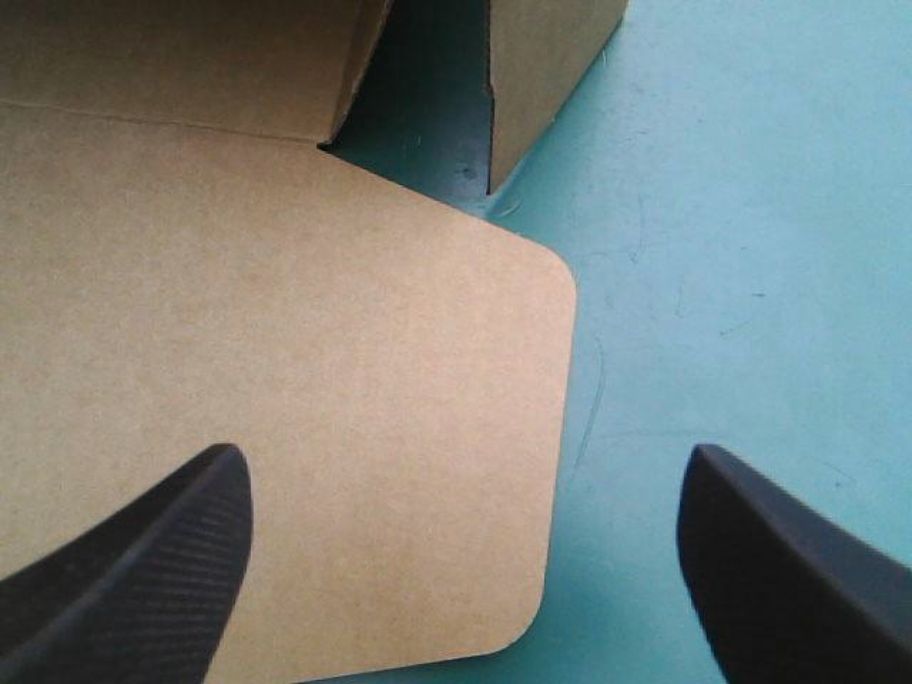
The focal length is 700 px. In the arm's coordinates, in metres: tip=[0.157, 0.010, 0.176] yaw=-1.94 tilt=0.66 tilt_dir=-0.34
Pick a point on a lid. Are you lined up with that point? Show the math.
Lid: pixel (355, 428)
Where the gripper would land if lowered vertically: (461, 505)
Gap right in the image ≈ -0.034 m
Gap up in the image ≈ 0.023 m
Image right, in the arm's axes = (cos(yaw), sin(yaw)) = (cos(-1.94), sin(-1.94)) = (-0.361, -0.933)
Image up, in the arm's axes = (-sin(yaw), cos(yaw)) = (0.933, -0.361)
Move = gap right * image right + gap up * image up = -0.034 * (-0.361, -0.933) + 0.023 * (0.933, -0.361) = (0.034, 0.023) m
New position = tip + move = (0.157, 0.010) + (0.034, 0.023) = (0.191, 0.033) m
Distance to move = sqrt(0.034^2 + 0.023^2) = 0.041 m
Lined up (within 0.02 m)? 0.041 >= 0.02, so no
